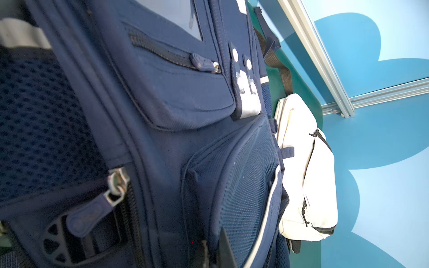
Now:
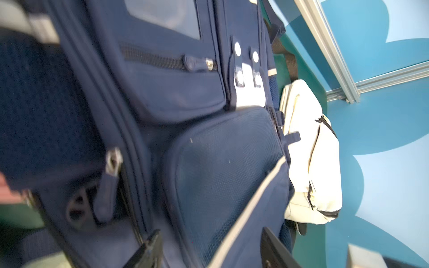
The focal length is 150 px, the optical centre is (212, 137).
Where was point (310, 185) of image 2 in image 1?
[304, 200]
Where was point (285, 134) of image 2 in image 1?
[279, 147]
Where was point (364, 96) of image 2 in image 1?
[359, 111]
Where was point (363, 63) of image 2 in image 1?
[357, 79]
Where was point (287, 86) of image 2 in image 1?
[281, 100]
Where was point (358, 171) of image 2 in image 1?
[353, 186]
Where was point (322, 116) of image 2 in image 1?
[317, 130]
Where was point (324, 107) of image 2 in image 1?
[319, 121]
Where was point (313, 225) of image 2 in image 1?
[307, 243]
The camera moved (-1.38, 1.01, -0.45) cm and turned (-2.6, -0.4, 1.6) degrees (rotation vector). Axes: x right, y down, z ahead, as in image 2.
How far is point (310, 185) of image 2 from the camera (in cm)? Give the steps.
In image 1: (304, 200)
Lens distortion: small
Corrected for the turn = (304, 200) rotated by (2.6, 0.4, -1.6) degrees = (305, 190)
Disparity in x = 305 − 310 = -5 px, too small to triangulate
Depth by eye ≈ 41.2 cm
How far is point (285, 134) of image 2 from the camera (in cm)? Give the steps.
In image 1: (279, 147)
Lens distortion: small
Corrected for the turn = (279, 147) rotated by (2.6, 0.4, -1.6) degrees = (280, 138)
Disparity in x = 280 − 285 = -5 px, too small to triangulate
Depth by eye ≈ 35.3 cm
